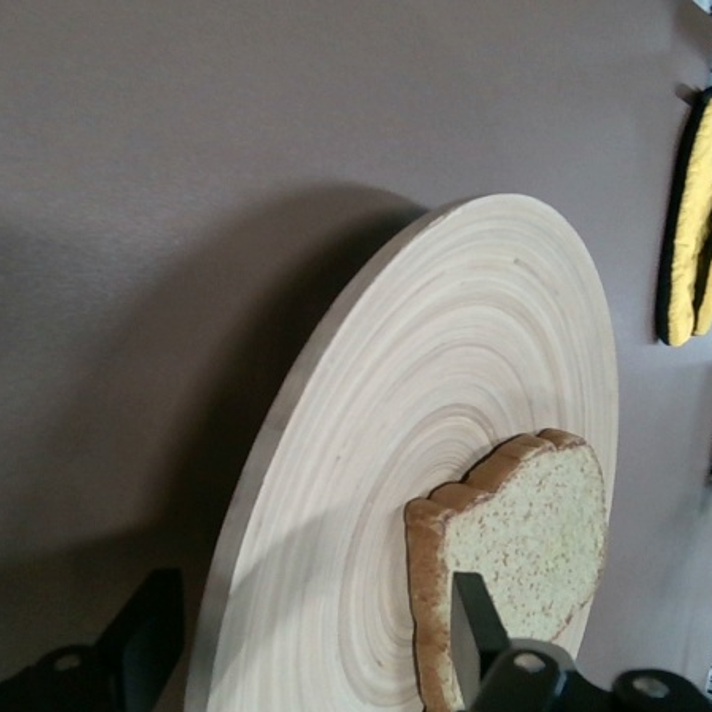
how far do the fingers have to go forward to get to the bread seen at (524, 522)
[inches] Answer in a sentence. The axial distance from the jaws to the bread seen at (524, 522) is 5.1 in.
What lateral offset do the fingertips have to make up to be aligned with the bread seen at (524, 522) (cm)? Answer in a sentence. Compared with the fingertips, the bread seen at (524, 522) sits off to the side by 9.1 cm right.
